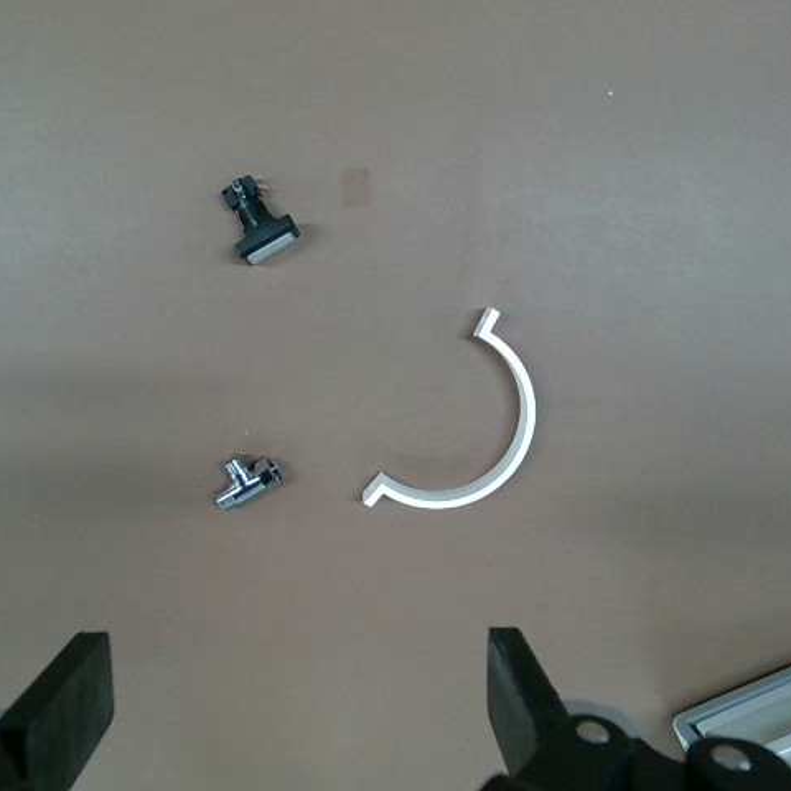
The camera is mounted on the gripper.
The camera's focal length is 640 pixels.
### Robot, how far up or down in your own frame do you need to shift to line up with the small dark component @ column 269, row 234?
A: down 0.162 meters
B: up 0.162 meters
B: up 0.162 meters

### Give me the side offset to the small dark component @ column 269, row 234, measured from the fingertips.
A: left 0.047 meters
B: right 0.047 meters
A: left 0.047 meters

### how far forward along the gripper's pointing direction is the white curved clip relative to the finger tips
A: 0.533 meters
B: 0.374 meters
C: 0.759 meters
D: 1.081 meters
B: 0.374 meters

